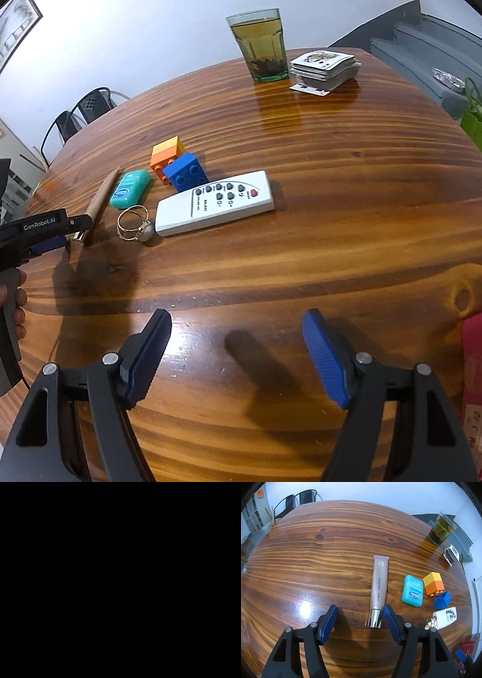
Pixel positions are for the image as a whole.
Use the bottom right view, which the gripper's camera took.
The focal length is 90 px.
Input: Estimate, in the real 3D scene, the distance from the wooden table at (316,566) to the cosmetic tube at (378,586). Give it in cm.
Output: Approximately 11.2 cm
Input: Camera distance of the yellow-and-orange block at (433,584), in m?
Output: Approximately 0.132 m
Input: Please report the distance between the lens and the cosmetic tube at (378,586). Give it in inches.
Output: Approximately 5.5 in
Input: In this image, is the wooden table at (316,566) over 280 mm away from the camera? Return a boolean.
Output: False
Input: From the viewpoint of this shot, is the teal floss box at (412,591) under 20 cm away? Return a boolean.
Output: True
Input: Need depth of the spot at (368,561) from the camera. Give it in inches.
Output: Approximately 6.5 in
